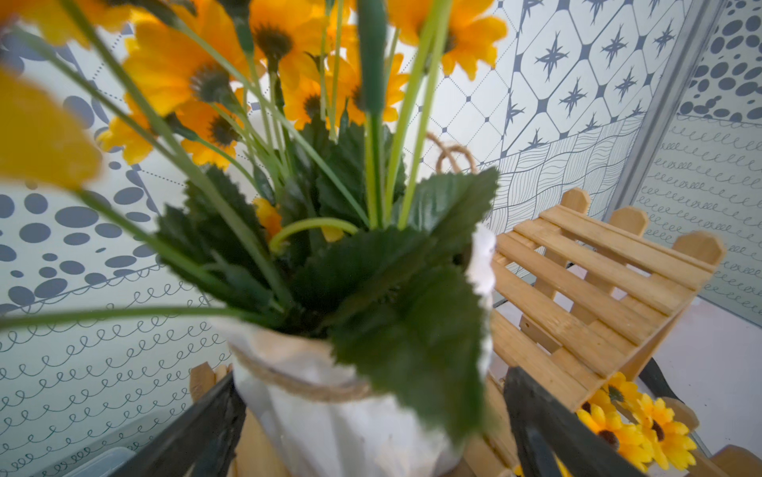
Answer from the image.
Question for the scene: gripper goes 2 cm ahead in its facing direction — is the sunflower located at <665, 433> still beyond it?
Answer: Yes.
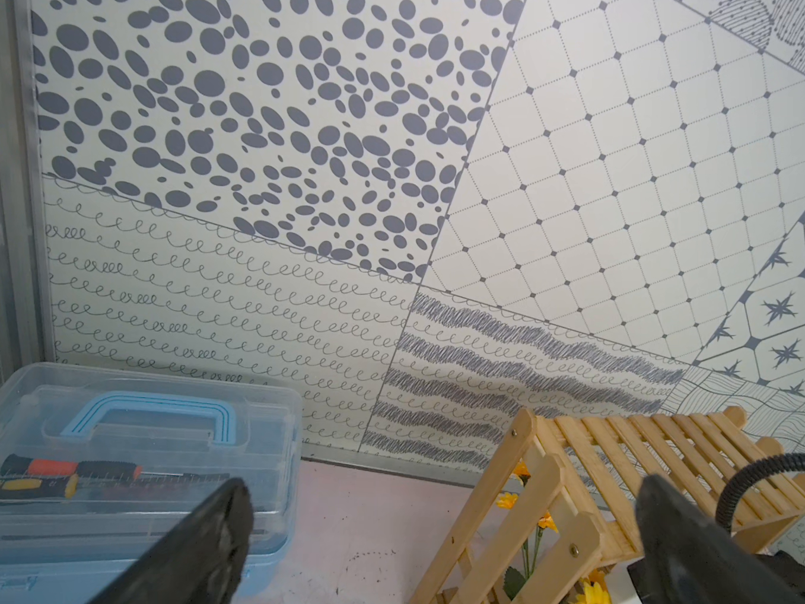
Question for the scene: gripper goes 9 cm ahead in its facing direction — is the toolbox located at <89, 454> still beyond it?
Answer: Yes.
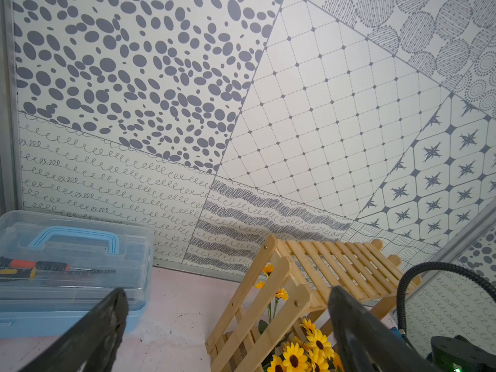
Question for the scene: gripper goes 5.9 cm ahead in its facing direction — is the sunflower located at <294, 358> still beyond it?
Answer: Yes.
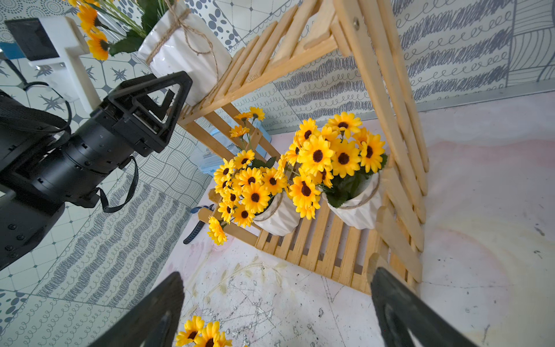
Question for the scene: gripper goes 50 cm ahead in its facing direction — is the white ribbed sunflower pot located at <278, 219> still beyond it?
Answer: No.
